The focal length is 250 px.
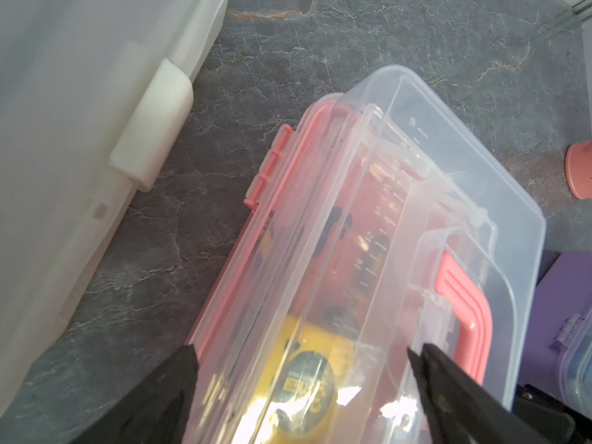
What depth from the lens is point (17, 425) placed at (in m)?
0.143

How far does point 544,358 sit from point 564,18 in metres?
0.574

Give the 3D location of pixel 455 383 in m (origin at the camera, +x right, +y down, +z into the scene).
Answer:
(0.047, 0.045, 0.073)

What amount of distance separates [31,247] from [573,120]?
714 mm

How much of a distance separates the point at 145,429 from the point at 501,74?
20.18 inches

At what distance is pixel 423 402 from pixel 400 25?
335mm

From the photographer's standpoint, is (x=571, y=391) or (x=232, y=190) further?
(x=571, y=391)

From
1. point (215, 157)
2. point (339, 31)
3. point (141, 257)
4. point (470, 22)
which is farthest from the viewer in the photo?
point (470, 22)

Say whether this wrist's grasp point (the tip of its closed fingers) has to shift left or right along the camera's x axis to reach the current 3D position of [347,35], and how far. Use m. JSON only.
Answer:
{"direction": "right", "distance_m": 0.050}

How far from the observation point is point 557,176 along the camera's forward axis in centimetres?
40.7

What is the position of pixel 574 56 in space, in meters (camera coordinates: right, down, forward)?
(0.529, -0.294, 0.459)

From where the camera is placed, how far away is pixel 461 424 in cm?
7.1

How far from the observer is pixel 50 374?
5.89 inches

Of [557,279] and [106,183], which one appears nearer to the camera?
[106,183]

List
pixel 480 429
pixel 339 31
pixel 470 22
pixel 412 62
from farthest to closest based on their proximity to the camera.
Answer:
pixel 470 22
pixel 412 62
pixel 339 31
pixel 480 429

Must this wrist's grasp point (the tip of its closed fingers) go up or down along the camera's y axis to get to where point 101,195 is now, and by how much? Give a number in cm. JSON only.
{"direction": "up", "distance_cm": 5.9}

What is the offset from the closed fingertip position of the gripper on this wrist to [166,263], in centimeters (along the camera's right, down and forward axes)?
(-9.2, -2.3, 8.0)

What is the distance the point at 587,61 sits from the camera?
0.480m

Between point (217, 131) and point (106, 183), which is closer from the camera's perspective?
point (106, 183)

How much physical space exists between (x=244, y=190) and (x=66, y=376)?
6.07 inches

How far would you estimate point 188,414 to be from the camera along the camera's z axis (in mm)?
92

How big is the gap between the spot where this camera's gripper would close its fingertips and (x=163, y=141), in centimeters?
10.2

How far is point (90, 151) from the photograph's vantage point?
90 mm

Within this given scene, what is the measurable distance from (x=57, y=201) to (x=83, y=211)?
11mm

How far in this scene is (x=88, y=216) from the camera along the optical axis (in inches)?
3.85

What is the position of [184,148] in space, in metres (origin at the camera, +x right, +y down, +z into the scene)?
(-0.082, -0.051, 0.183)

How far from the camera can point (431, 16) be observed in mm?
298
